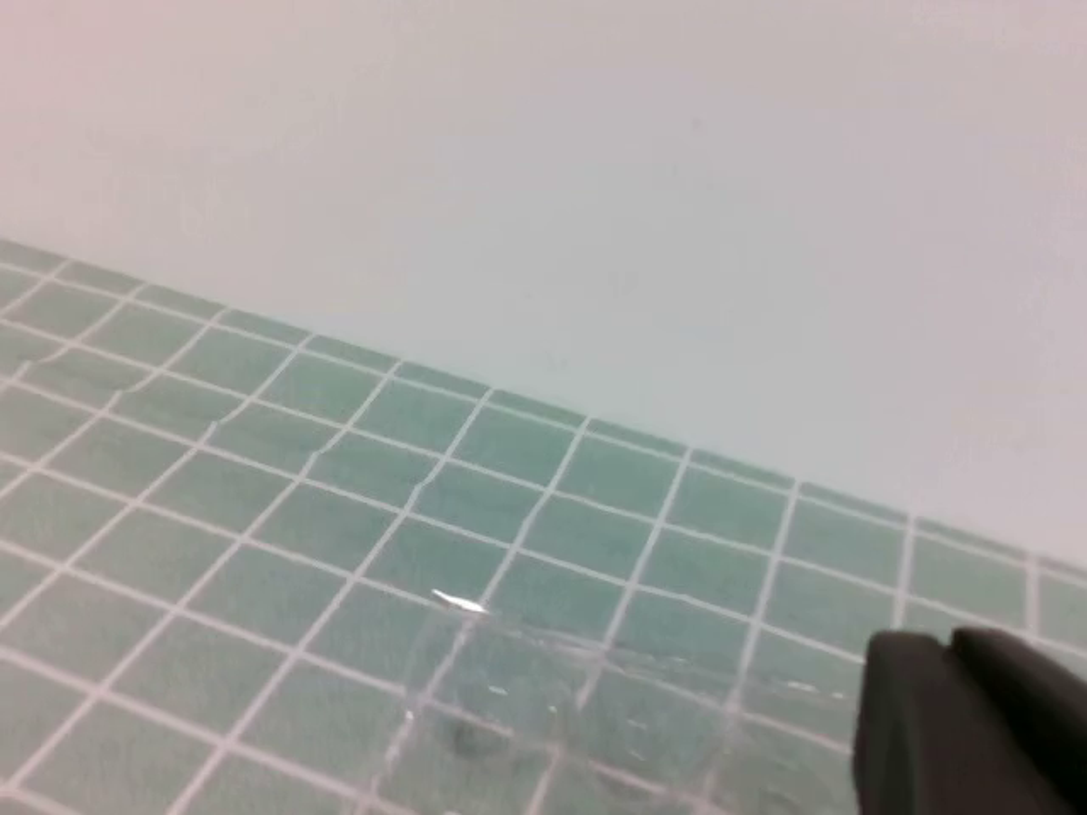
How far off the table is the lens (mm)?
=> 278
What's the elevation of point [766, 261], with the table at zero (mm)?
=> 94
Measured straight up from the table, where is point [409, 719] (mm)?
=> 0
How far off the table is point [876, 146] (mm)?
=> 146
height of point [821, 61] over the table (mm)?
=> 170
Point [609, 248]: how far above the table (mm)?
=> 83
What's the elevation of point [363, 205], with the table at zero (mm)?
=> 73
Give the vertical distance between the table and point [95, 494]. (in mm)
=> 0
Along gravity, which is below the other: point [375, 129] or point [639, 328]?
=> point [639, 328]
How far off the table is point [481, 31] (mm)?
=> 156
